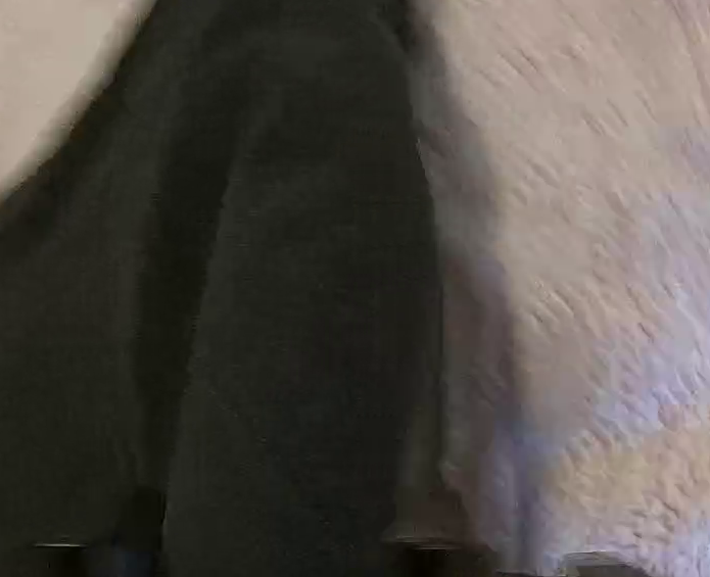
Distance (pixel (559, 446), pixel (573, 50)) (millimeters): 100
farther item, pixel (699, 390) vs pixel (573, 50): pixel (573, 50)
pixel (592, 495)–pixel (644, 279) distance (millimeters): 48
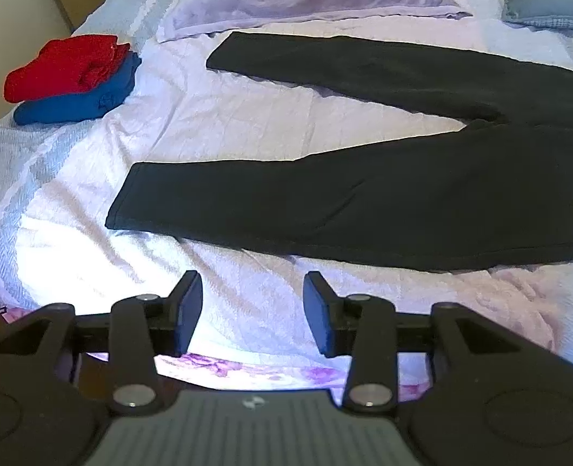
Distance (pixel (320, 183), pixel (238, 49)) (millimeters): 441
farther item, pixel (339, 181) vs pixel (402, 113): pixel (402, 113)
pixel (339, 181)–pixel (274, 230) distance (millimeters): 109
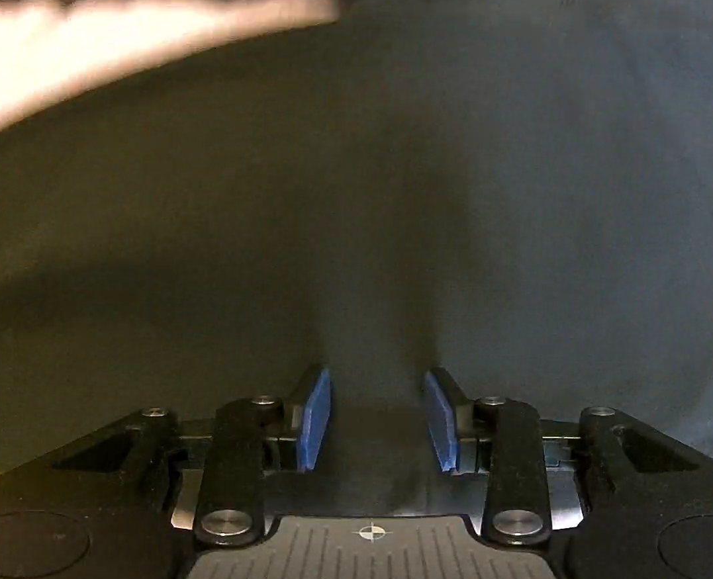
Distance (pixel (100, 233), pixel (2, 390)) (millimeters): 68
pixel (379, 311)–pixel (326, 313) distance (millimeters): 15
